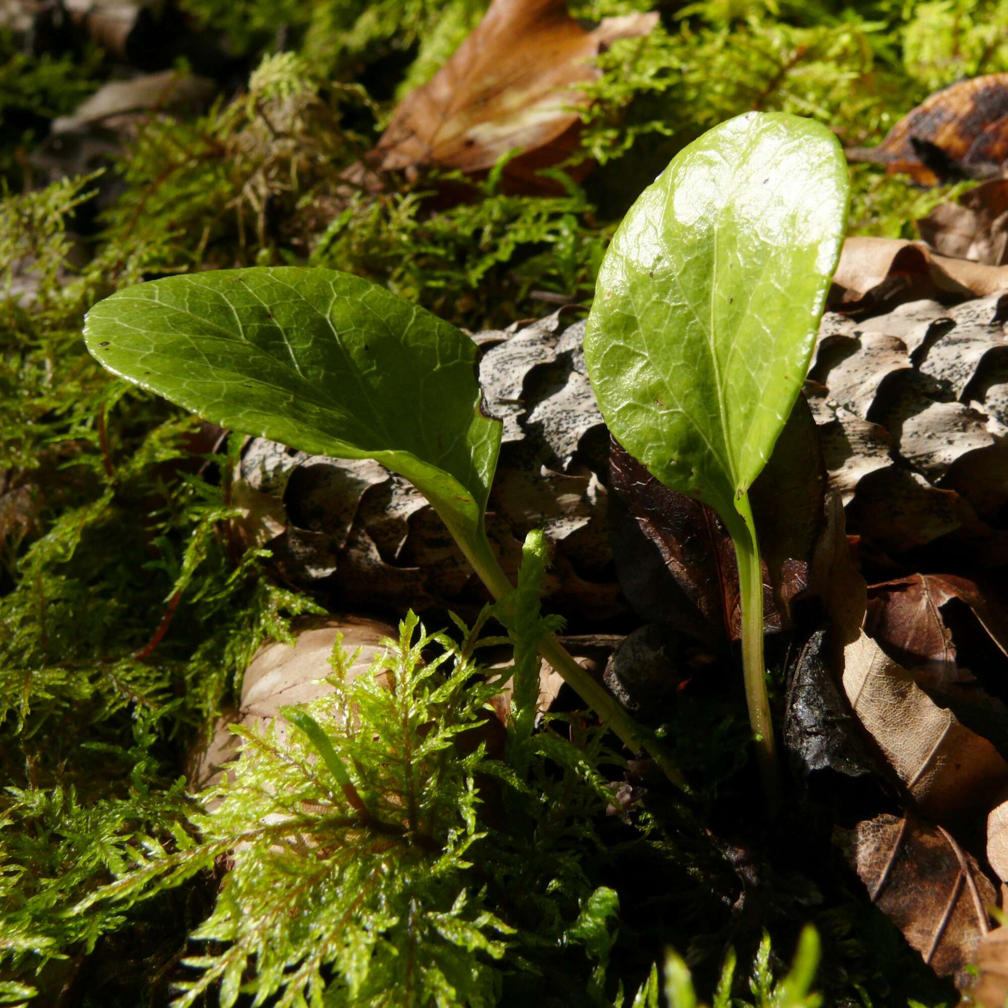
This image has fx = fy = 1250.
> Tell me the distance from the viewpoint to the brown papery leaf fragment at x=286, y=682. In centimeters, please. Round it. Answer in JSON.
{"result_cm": 13}
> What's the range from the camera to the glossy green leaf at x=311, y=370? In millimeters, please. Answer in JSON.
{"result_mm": 113}
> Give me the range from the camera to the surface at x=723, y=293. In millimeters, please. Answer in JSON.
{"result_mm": 103}
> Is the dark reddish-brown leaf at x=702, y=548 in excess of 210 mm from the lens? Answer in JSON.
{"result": false}
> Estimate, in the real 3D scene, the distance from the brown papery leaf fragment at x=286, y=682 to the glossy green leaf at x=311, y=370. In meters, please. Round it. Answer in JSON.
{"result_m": 0.03}
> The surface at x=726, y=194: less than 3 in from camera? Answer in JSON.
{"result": false}
